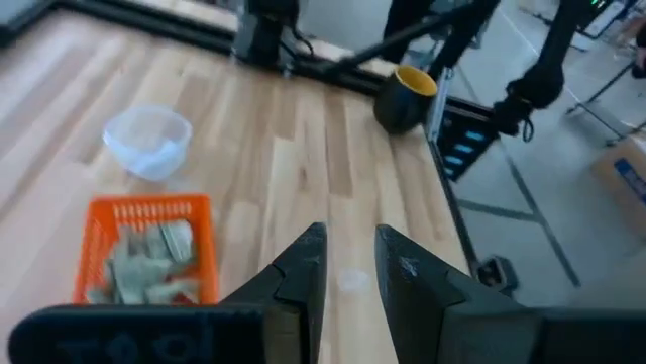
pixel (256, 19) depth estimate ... 60.0 centimeters
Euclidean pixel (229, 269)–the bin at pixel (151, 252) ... 8.4 centimeters
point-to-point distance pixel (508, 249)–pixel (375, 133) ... 157.0 centimeters
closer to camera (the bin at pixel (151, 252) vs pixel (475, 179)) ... the bin at pixel (151, 252)
